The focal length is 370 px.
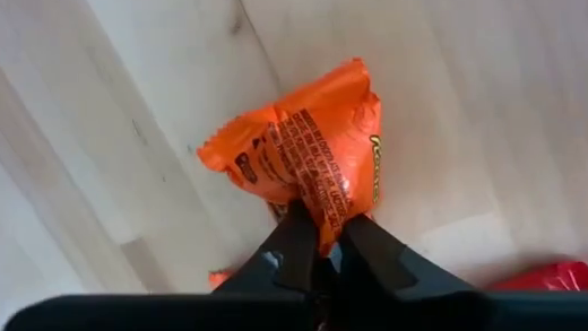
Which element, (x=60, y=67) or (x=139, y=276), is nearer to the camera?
(x=60, y=67)

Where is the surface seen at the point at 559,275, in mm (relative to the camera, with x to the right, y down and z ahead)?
(80, 33, 110)

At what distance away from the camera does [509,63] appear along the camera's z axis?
0.10 meters

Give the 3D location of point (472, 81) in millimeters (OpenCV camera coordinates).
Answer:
(49, -23, 101)

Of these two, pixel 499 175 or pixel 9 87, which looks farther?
pixel 9 87

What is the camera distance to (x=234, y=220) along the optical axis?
0.428 ft

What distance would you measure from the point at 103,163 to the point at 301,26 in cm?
8.6

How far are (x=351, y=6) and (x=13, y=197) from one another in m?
0.15

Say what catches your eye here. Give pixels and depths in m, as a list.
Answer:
- wooden table [476,92]: 0.101 m

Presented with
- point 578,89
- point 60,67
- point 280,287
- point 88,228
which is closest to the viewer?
point 280,287

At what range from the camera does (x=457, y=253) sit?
119 millimetres

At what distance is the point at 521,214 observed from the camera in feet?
0.36

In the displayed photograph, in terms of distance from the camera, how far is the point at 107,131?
0.421 feet

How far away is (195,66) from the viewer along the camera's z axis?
11.4 centimetres

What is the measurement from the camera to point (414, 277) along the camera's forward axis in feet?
0.21

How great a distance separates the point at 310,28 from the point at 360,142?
3.8cm

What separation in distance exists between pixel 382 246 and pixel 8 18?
0.456 feet

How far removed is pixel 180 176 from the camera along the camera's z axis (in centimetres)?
12.9
